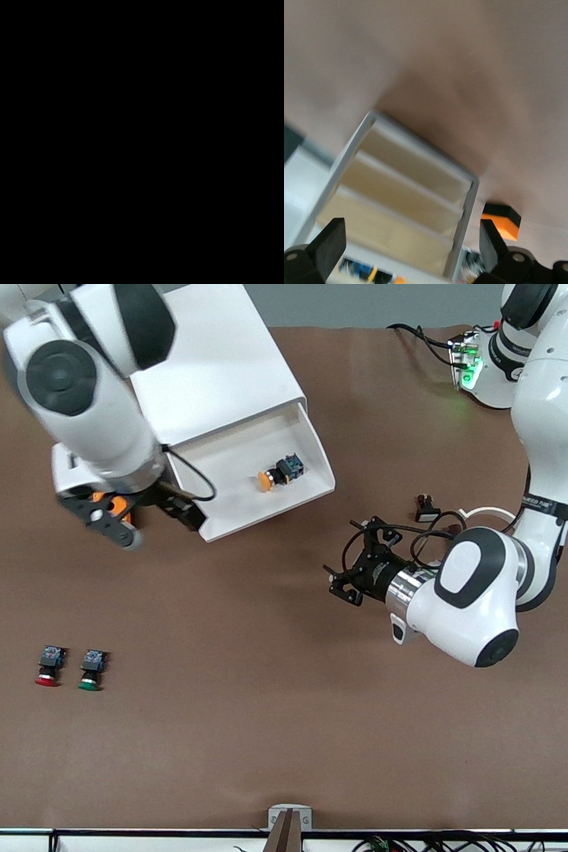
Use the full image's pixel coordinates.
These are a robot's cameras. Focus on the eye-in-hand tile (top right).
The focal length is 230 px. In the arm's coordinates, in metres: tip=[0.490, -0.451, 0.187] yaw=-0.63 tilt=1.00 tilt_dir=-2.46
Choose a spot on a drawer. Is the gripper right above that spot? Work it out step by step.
Drawer: pixel (416, 267)
Where the gripper would land: (479, 60)
Gap right in the image: about -0.006 m
Gap up in the image: about -0.298 m
Image right, in the arm's axes = (cos(yaw), sin(yaw)) = (cos(-0.63), sin(-0.63)) = (0.808, -0.589)
Image up, in the arm's axes = (-sin(yaw), cos(yaw)) = (0.589, 0.808)
Move = gap right * image right + gap up * image up = -0.006 * (0.808, -0.589) + (-0.298) * (0.589, 0.808) = (-0.180, -0.237) m
Goal = tip + move = (0.490, -0.451) + (-0.180, -0.237) = (0.310, -0.688) m
Distance to move = sqrt((-0.180)^2 + (-0.237)^2) = 0.298 m
Lined up (within 0.02 m)? 0.298 >= 0.02, so no
